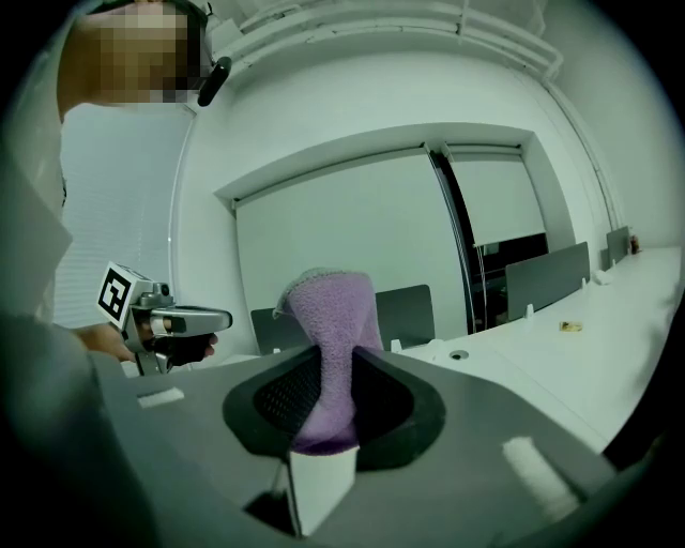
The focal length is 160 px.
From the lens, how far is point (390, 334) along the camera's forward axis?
598 millimetres

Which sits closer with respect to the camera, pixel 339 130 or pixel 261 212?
pixel 339 130

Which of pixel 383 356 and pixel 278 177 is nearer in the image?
pixel 383 356

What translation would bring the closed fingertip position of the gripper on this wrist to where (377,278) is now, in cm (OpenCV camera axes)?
(19.7, -0.5, 69.0)

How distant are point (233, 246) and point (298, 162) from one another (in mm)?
686

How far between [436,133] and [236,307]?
1.58 m

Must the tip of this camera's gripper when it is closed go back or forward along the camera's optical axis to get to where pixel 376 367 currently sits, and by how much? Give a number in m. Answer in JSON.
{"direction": "back", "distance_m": 0.027}

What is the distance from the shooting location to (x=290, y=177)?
911 millimetres

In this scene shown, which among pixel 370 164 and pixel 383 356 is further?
pixel 370 164

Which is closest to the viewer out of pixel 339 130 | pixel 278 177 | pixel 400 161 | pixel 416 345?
pixel 416 345

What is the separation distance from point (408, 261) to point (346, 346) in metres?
0.76

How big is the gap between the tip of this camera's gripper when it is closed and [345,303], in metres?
0.03

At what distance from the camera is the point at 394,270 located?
78.0cm

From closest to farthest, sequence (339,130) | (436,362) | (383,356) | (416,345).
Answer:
(383,356), (436,362), (416,345), (339,130)

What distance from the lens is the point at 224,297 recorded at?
852 mm

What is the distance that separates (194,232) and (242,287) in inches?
18.21

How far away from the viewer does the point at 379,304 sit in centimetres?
60.7

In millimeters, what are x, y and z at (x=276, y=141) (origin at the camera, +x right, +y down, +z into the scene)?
(-365, -744, 766)

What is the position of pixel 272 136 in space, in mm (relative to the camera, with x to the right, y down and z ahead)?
(-405, -805, 777)

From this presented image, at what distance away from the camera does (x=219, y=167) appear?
854mm

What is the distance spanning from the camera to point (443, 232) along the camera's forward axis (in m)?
0.73

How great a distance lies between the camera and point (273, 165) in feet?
2.58

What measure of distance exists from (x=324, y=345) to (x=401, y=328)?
579 millimetres

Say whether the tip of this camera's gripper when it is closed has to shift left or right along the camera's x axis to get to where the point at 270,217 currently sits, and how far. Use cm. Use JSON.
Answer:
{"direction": "left", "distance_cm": 41.3}

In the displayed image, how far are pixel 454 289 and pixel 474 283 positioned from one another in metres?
0.16

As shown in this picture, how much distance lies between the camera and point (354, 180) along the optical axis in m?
0.82

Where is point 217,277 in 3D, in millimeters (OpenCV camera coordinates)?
(-721, 50, 830)
